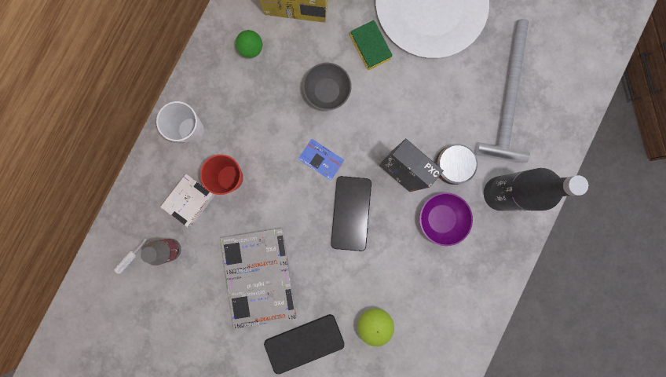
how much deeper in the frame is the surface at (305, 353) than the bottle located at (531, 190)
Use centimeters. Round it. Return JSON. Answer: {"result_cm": 17}
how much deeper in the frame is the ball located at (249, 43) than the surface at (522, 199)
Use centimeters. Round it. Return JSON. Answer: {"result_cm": 13}
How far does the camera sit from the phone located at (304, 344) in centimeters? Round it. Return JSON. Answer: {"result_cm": 95}
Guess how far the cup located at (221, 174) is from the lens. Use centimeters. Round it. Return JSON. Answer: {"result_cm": 97}
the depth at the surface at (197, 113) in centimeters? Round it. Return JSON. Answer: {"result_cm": 98}
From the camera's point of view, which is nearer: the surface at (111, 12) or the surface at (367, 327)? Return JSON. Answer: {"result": "surface at (367, 327)"}
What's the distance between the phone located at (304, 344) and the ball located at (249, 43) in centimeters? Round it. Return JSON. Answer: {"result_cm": 64}
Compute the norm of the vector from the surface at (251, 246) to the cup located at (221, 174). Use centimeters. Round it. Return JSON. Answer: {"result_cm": 17}
